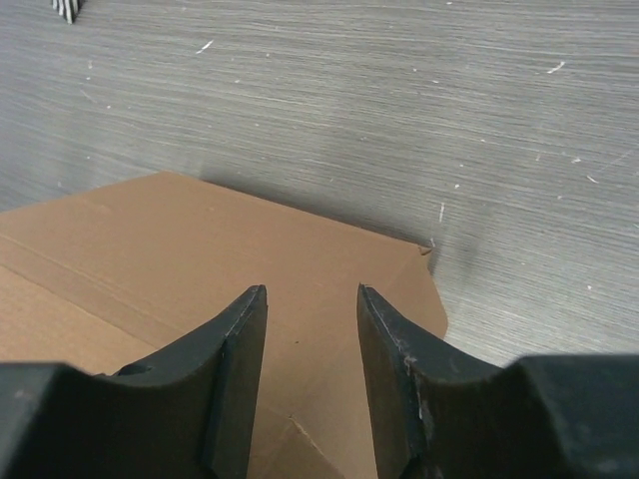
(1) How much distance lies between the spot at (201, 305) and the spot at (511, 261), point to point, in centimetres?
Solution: Roughly 25.0 cm
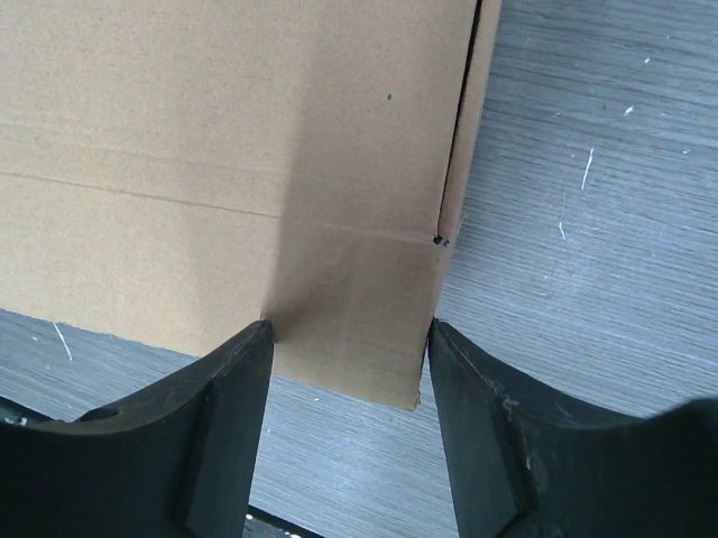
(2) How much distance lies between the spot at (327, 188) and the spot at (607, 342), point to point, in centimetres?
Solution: Roughly 15.2 cm
